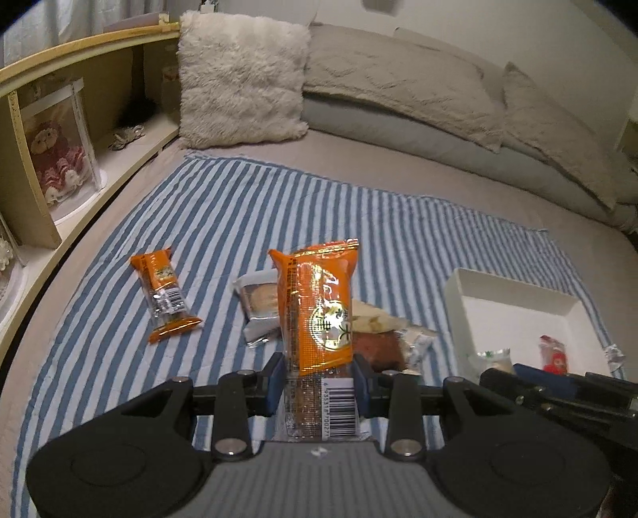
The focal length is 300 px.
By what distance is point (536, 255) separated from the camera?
22.01 inches

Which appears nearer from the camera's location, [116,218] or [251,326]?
[251,326]

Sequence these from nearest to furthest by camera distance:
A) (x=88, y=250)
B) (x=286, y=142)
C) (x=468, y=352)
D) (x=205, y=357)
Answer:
(x=205, y=357) < (x=468, y=352) < (x=88, y=250) < (x=286, y=142)

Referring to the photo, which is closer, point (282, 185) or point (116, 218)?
point (116, 218)

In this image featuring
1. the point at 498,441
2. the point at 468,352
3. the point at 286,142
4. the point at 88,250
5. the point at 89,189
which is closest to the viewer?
the point at 498,441

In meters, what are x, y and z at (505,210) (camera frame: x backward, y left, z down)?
(-0.711, -0.540, -0.233)

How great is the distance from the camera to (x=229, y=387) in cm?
9.0

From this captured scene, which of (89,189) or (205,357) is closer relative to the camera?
(205,357)

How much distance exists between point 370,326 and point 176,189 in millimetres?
390

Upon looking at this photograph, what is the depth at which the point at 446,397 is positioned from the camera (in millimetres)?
87

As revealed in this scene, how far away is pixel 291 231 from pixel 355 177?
0.287 m

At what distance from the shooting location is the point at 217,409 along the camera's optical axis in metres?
0.076

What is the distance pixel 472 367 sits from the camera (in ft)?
0.988

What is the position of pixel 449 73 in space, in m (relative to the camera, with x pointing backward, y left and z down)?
(-0.749, -0.457, -0.754)

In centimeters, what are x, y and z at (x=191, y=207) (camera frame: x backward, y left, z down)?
(-43.0, 19.9, -13.3)

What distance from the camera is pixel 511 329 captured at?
395 mm

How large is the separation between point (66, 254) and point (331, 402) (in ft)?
1.548

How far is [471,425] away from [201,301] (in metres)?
0.321

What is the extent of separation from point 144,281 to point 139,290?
1.7cm

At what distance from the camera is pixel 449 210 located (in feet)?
1.929

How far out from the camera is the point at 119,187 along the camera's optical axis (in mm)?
447

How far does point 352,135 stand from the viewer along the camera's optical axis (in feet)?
2.677

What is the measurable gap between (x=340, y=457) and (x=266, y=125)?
2.435 ft
